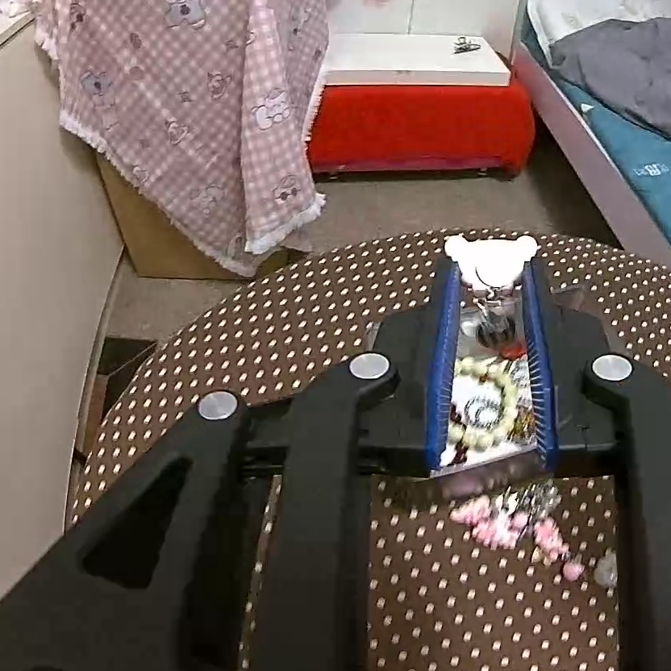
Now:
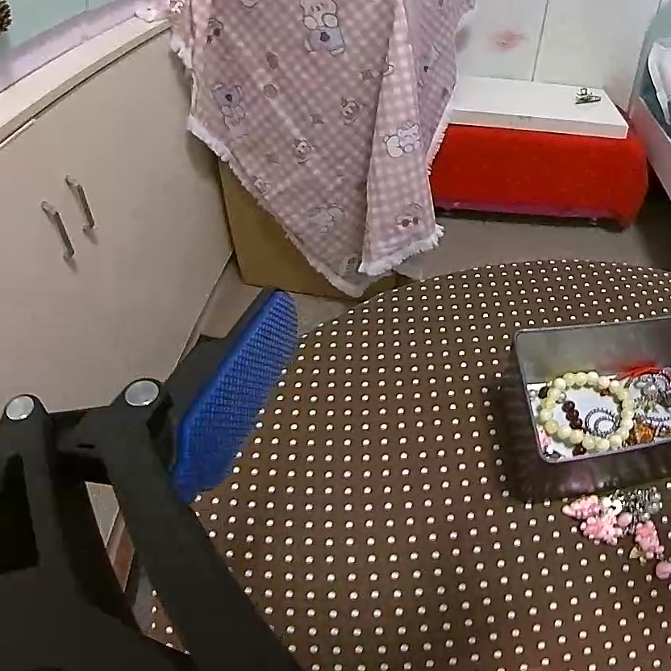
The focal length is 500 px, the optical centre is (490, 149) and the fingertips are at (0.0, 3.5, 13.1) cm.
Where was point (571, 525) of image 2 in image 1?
[462, 532]
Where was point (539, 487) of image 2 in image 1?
[420, 494]
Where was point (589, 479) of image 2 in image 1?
[476, 481]
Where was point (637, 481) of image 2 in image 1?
[529, 476]
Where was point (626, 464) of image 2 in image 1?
[516, 461]
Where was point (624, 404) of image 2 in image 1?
[506, 390]
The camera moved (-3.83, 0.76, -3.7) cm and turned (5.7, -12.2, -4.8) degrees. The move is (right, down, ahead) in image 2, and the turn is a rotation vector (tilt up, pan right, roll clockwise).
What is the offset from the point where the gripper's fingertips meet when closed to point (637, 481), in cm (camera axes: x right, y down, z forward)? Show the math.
Same point in image 1: (529, 476)
Lens distortion: too large to triangulate
Depth by eye ≈ 25.5 cm
Right of the camera ≈ 9.3 cm
Down from the camera ≈ 21.1 cm
Offset = (right, down, depth) - fingertips = (9.3, 21.1, 25.5) - (0.0, 3.5, 13.1) = (9.3, 17.6, 12.4) cm
If I closed now, would that point be between the fingertips? no
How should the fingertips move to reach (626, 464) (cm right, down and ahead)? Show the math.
Same point in image 1: (516, 461)
Lens distortion: too large to triangulate
Depth by eye ≈ 23.4 cm
Right of the camera ≈ 7.7 cm
Down from the camera ≈ 17.9 cm
Offset = (right, down, depth) - fingertips = (7.7, 17.9, 23.4) - (0.0, 3.5, 13.1) = (7.7, 14.4, 10.3) cm
If I closed now, would that point be between the fingertips? no
